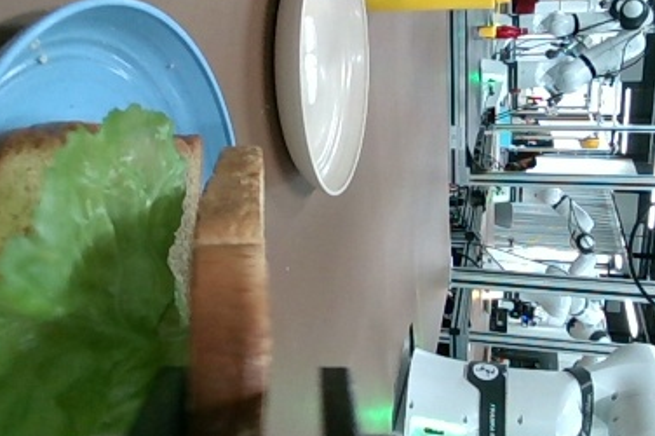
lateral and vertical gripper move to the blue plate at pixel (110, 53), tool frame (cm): 6 to the left / 9 up
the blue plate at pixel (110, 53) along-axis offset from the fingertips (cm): 11
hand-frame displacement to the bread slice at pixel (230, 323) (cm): 0 to the left / 3 up / 3 back
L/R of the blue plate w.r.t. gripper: left
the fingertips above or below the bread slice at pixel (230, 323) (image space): below
